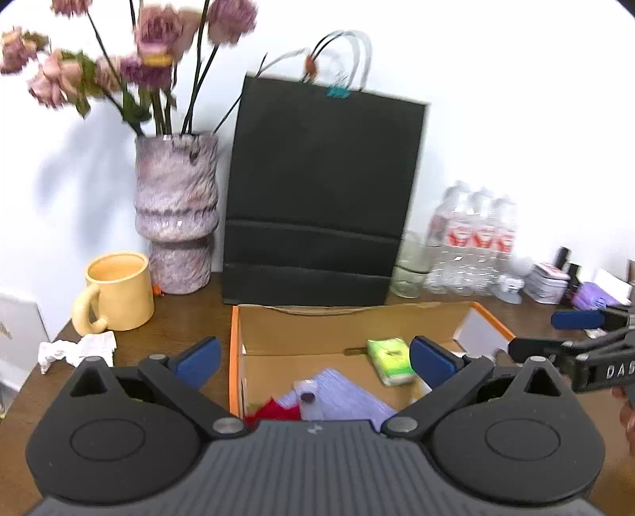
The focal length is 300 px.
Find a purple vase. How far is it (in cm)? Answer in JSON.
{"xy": [177, 189], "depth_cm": 34.8}
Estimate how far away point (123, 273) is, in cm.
36.5
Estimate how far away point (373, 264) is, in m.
0.432
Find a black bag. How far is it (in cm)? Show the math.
Position in the image: (322, 169)
Endpoints: (228, 187), (406, 214)
Apparent span = √((406 - 228)² + (214 - 187)²) = 180 px
Actual span ≈ 24.4 cm
Depth = focal length · actual span / apparent span = 300 · 24.4 / 180 = 40.7 cm
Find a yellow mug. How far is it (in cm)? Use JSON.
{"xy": [118, 293], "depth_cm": 30.4}
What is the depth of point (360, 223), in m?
0.405
